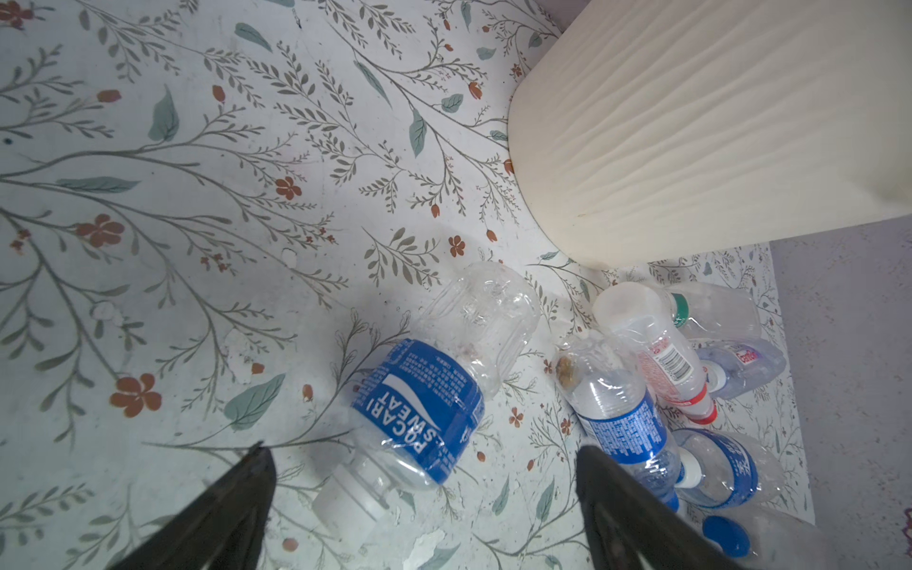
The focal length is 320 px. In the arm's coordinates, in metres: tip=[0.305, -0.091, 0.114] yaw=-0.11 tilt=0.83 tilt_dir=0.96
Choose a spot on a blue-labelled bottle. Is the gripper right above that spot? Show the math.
Blue-labelled bottle: at (419, 404)
Where the gripper would land: (359, 428)
Error right in the image ~ 0.024 m
Error up in the image ~ 0.011 m
Image right, in the arm's axes = (cos(yaw), sin(yaw)) = (cos(-0.11), sin(-0.11)) = (0.994, -0.110)
Image up, in the arm's axes = (-sin(yaw), cos(yaw)) = (0.110, 0.994)
Move = error right * image right + error up * image up = 0.024 * (0.994, -0.110) + 0.011 * (0.110, 0.994) = (0.025, 0.008) m
Goal = tip + move = (0.305, -0.091) + (0.025, 0.008) = (0.330, -0.083) m
Length of the move = sqrt(0.025**2 + 0.008**2) = 0.026 m
Lined up (within 0.02 m)? 0.026 >= 0.02, so no
